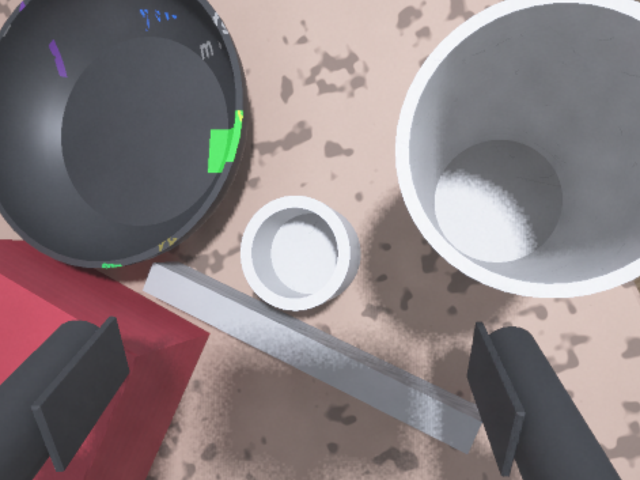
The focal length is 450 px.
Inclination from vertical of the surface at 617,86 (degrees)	1 degree
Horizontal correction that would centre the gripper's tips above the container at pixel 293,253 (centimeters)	2 cm
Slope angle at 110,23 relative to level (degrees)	43 degrees
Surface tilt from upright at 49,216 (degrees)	35 degrees
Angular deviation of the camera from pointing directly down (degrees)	16 degrees
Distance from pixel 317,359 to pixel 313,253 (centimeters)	3 cm
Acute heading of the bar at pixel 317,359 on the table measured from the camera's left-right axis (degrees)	23 degrees
